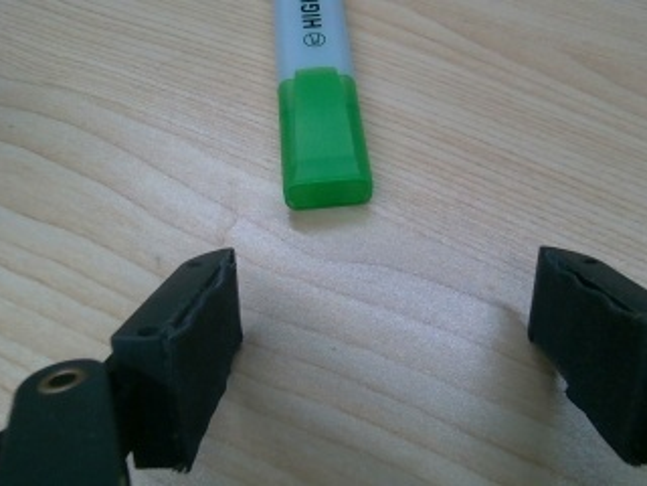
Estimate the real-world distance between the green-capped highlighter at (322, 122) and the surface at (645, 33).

approx. 13.7 centimetres

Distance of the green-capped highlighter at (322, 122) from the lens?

approx. 12.3 centimetres

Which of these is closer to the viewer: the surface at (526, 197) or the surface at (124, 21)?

the surface at (526, 197)

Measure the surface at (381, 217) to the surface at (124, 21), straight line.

approx. 13.1 centimetres

